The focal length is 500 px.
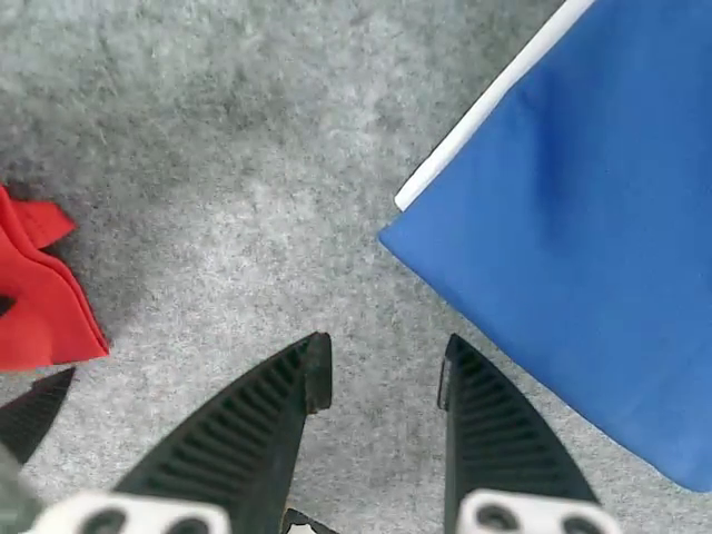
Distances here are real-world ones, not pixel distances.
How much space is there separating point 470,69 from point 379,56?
31 millimetres

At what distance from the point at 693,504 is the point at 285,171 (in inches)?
10.62

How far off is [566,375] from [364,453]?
11.7 centimetres

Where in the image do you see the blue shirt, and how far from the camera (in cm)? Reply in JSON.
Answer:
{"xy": [579, 223], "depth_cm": 16.2}

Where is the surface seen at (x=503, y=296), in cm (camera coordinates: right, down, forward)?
(4.6, 1.0, 17.0)

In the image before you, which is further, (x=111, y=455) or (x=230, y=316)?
(x=111, y=455)

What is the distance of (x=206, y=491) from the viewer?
8.0 centimetres

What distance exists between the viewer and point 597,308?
0.170 meters

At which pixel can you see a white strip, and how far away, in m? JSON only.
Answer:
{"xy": [490, 106], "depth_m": 0.170}

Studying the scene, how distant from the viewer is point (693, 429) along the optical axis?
0.589 ft

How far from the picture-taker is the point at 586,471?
10.05 inches

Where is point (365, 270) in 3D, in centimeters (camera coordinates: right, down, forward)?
(-0.1, 0.1, 20.7)

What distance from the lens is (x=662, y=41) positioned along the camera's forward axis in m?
0.146

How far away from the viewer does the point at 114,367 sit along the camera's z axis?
232 millimetres

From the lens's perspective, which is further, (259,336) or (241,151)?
(259,336)

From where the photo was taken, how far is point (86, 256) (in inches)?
8.16

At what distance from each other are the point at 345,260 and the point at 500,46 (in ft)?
0.315

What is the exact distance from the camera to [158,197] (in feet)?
0.639

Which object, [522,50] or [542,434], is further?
[522,50]
